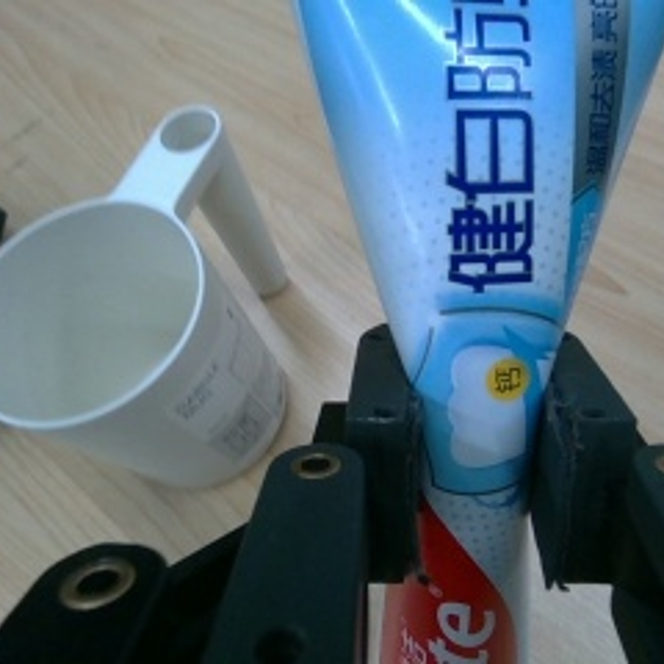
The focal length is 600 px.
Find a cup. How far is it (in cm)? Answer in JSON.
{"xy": [112, 344], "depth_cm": 22.8}
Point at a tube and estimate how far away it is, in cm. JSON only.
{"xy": [471, 233], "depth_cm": 7.4}
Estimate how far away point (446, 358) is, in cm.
7.9
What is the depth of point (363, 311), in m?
0.274
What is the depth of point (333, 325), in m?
0.273
